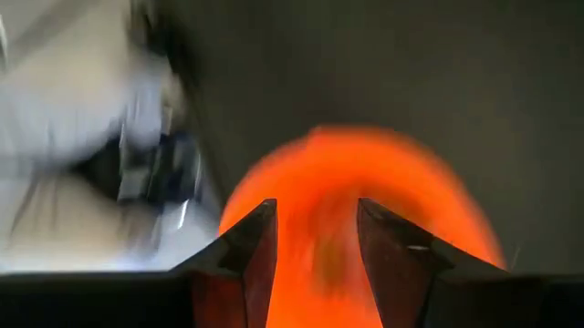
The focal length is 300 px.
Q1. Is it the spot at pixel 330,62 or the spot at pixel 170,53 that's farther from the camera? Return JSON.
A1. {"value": "spot at pixel 170,53"}

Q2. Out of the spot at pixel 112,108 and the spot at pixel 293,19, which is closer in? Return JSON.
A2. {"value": "spot at pixel 293,19"}

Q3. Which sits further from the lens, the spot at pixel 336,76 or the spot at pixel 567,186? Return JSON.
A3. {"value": "spot at pixel 336,76"}

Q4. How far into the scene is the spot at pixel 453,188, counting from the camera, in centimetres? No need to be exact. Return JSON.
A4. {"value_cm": 23}

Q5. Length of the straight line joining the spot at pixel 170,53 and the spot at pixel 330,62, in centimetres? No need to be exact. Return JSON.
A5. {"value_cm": 20}

